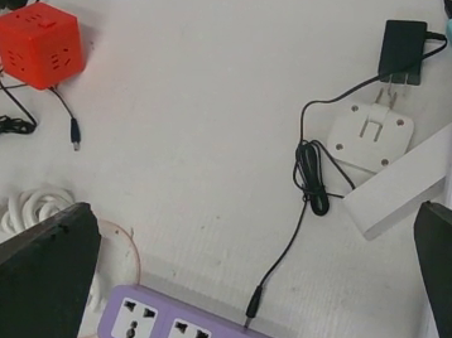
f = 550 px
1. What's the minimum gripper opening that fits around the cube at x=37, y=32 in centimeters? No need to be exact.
8 centimetres.
